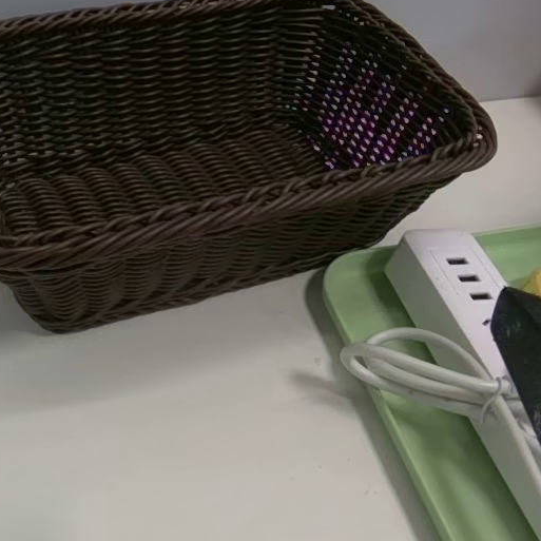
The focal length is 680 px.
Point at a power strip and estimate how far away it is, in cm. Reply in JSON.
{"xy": [442, 272], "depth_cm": 38.0}
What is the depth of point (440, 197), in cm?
48.3
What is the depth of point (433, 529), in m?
0.32
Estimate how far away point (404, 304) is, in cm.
39.9
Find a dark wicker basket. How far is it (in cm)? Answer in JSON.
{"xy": [174, 146], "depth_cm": 48.8}
